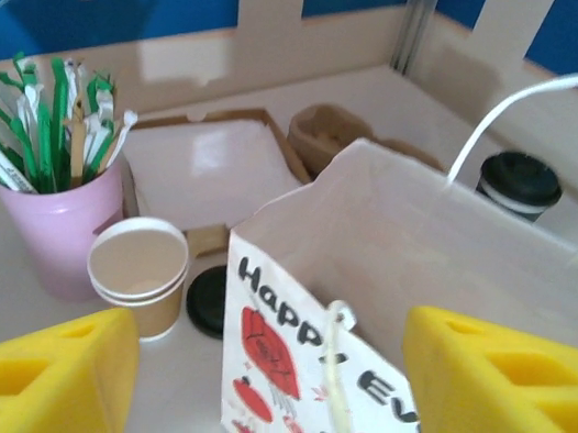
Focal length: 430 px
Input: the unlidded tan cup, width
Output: 86 millimeters.
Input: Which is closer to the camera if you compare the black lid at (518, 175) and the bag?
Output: The bag.
